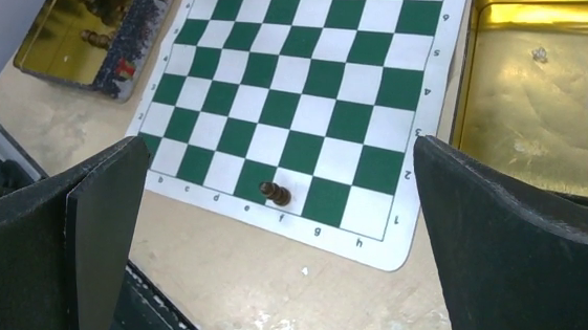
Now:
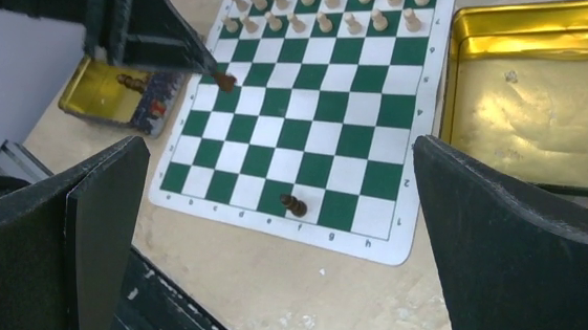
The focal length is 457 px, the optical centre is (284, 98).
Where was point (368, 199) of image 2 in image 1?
[361, 191]
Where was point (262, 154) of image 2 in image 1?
[242, 130]
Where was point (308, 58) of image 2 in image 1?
[299, 19]
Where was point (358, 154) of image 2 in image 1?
[353, 137]
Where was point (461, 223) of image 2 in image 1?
on the gripper
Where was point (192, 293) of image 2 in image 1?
[158, 284]
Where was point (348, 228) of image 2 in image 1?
[337, 224]
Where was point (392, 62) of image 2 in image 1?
[397, 29]
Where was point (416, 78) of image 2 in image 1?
[425, 50]
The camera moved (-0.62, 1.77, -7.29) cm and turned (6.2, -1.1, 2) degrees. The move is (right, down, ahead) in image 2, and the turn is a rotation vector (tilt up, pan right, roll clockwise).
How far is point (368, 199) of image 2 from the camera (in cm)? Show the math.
Match in image 1: (361, 191)
Lens distortion: small
With the camera's turn undone = (361, 191) rotated by (-6.2, 1.1, -2) degrees = (377, 241)
Parallax in y = 241 − 199 = 42 px
Pixels from centre = 241 − 98 = 143 px
Depth = (focal length × move down − pixels from centre × move ahead) ÷ parallax = (457 × 1.77 − 143 × (-7.29)) ÷ 42 = (808.89 − (-1042.47)) ÷ 42 = 1851.36 ÷ 42 = 44.1 cm
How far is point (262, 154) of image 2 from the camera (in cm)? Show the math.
Match in image 1: (242, 130)
Lens distortion: small
With the camera's turn undone = (242, 130) rotated by (-6.2, 1.1, -2) degrees = (252, 181)
Parallax in y = 181 − 154 = 27 px
Pixels from centre = 181 − 98 = 83 px
Depth = (focal length × move down − pixels from centre × move ahead) ÷ parallax = (457 × 1.77 − 83 × (-7.29)) ÷ 27 = (808.89 − (-605.07)) ÷ 27 = 1413.96 ÷ 27 = 52.4 cm
